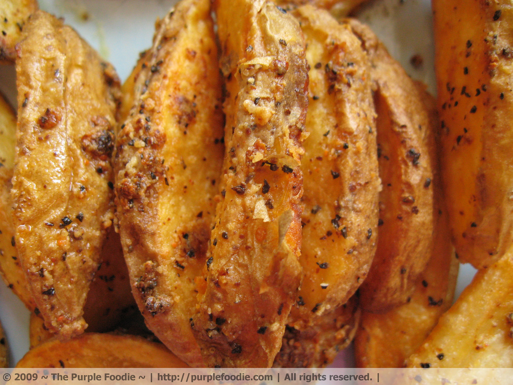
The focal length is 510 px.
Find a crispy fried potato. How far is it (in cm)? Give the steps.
Location: (62, 167)
Endpoints: (60, 21), (62, 337)
Size in pixels = sqrt((62 - 60)^2 + (337 - 21)^2) = 316 px
True size: about 7.2 cm
Depth = focal length * true size / size in pixels = 510 * 7.2 / 316 = 11.6 cm
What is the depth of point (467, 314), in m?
0.13
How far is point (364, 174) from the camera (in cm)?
11.6
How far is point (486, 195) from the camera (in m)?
0.12
